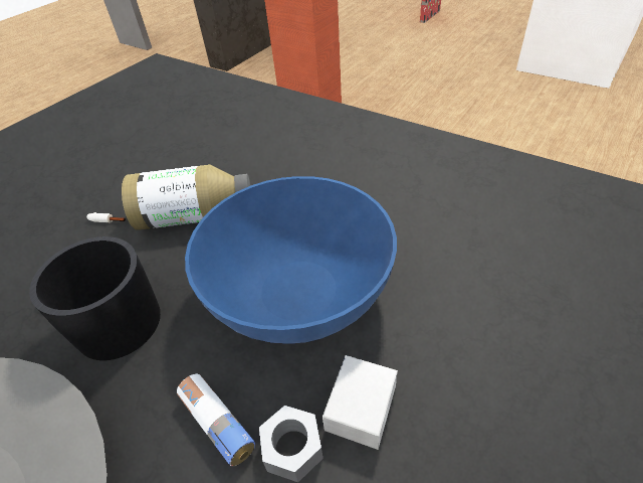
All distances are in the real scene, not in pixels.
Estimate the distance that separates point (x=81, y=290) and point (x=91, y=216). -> ~12.7cm
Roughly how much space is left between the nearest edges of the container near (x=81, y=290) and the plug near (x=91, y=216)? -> ~9.9cm
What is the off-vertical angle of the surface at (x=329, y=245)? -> ~51 degrees
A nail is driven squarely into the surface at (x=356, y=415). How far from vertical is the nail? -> ~0 degrees
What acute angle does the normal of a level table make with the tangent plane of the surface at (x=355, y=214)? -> ~21 degrees
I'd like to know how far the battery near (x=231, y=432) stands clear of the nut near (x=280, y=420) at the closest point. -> ~0.5cm
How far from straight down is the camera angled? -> ~45 degrees
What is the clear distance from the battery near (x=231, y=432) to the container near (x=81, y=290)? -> ~6.5cm
